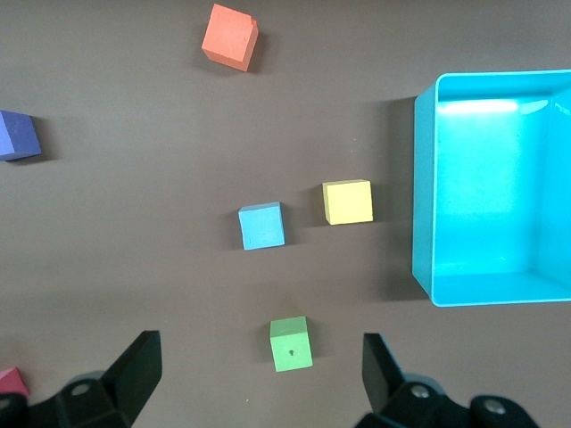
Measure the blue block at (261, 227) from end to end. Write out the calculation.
True size: about 6.3 cm
Edges: (258, 205), (264, 247)
Size in pixels = sqrt((264 - 258)^2 + (247 - 205)^2) = 42 px
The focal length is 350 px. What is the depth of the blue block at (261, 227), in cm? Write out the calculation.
Distance = focal length * true size / size in pixels = 350 * 6.3 / 42 = 52.5 cm
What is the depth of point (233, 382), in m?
0.621
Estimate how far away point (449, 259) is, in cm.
58.1
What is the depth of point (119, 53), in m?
0.528
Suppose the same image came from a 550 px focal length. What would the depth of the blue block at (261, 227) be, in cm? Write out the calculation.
Distance = focal length * true size / size in pixels = 550 * 6.3 / 42 = 82.5 cm
